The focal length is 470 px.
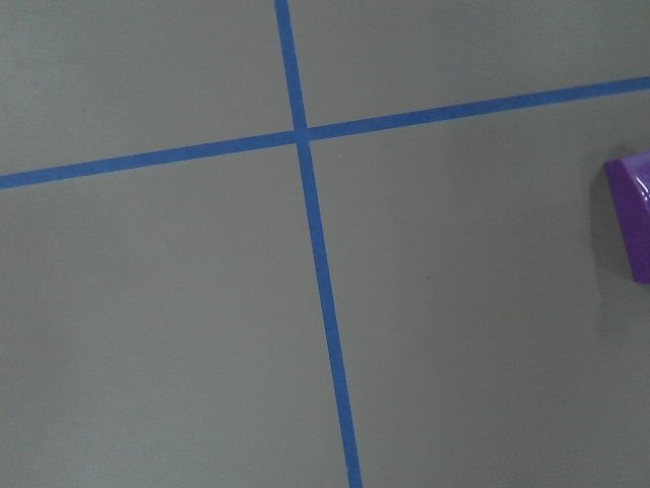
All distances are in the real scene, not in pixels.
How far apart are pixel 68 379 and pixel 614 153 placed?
45.0 centimetres

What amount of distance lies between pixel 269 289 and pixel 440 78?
0.205 m

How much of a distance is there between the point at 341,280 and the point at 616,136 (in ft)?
0.776

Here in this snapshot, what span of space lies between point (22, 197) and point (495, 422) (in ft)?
1.301

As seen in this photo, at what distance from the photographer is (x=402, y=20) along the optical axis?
35.7cm

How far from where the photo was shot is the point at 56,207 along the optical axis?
356 millimetres

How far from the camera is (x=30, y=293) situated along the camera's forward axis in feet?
1.170

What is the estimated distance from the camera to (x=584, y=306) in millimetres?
360

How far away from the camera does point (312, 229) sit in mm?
358

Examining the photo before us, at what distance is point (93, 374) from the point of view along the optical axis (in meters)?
0.358

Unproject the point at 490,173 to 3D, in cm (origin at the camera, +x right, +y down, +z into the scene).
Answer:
(12.5, -5.6, 35.8)

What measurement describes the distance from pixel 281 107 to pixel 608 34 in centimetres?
25.5

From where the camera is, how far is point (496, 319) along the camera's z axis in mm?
360

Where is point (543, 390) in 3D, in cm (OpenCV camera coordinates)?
(16.7, 11.0, 36.0)

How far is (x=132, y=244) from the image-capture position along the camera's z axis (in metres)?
0.357

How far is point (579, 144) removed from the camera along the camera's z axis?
359 millimetres

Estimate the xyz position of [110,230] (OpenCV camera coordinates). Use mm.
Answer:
(-162, -12, 356)

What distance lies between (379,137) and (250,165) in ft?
0.327
